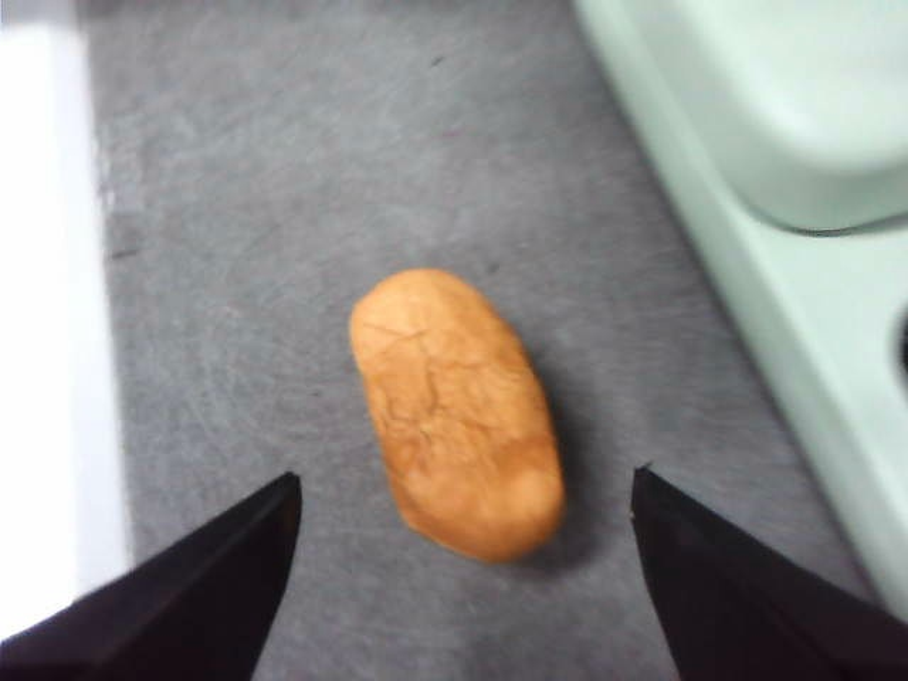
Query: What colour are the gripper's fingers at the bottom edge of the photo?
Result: Black
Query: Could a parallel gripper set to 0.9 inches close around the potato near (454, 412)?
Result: No
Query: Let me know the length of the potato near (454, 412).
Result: Somewhere around 3.5 inches.
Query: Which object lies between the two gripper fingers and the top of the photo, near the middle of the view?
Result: A rounded, oblong object that looks like a potato lies there.
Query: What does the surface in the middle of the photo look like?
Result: It is a flat grey surface with scuffs and faint scratches.
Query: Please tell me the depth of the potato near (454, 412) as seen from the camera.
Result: It's roughly 6.9 inches from the lens.
